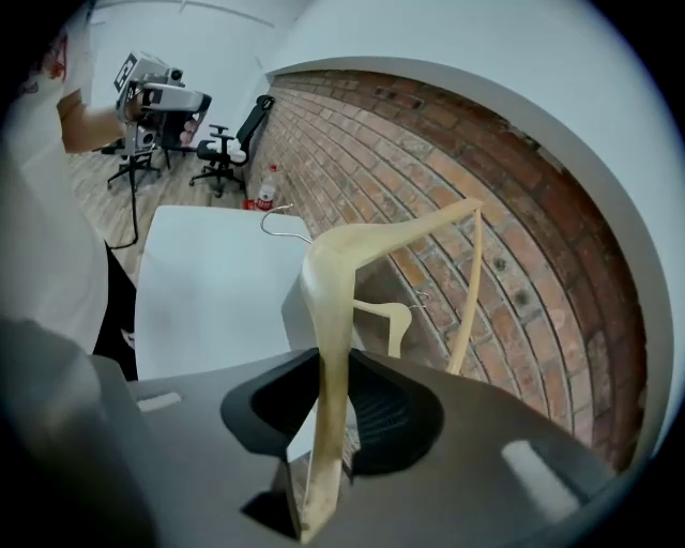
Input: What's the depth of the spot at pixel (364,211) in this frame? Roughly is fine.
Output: ~493 mm.
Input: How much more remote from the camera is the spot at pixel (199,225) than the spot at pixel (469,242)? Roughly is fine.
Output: ~135 mm.
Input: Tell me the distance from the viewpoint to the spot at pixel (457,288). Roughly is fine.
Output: ~316 mm.
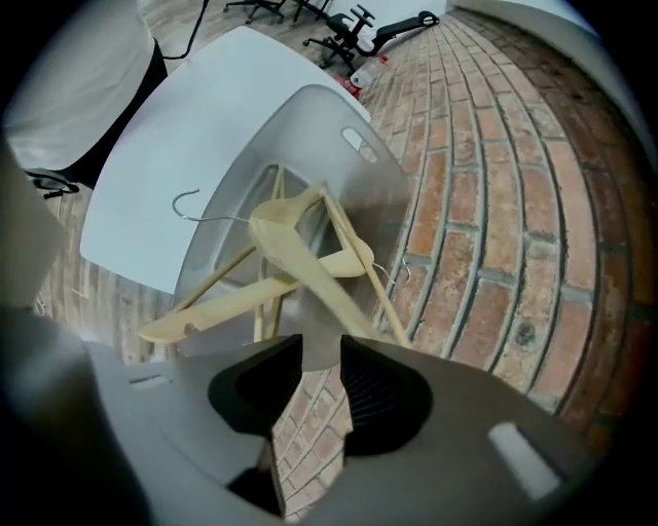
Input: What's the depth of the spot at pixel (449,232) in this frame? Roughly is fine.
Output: ~198 mm.
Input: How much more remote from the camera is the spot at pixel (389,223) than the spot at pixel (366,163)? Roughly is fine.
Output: ~41 mm.
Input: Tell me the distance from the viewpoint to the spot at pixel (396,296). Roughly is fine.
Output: ~240 mm.
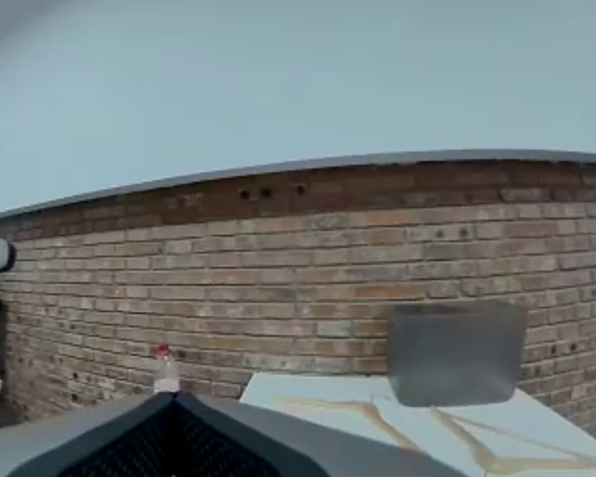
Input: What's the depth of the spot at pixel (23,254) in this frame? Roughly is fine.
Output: ~1001 mm.
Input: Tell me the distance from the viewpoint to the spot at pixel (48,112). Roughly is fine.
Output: ~933 mm.
